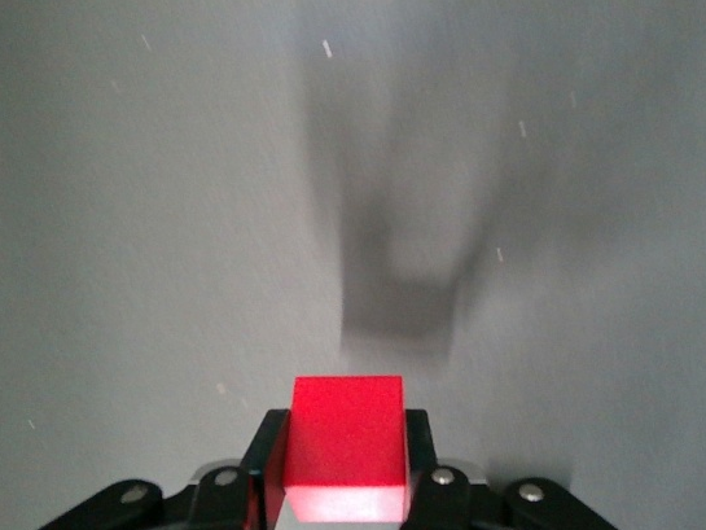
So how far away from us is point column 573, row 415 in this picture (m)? 0.199 metres
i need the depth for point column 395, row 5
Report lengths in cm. 16.0 centimetres
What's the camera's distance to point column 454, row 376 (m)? 0.202 metres
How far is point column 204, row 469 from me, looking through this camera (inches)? 5.0 inches
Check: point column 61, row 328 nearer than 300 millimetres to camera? yes
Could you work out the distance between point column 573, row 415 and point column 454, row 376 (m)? 0.051 metres
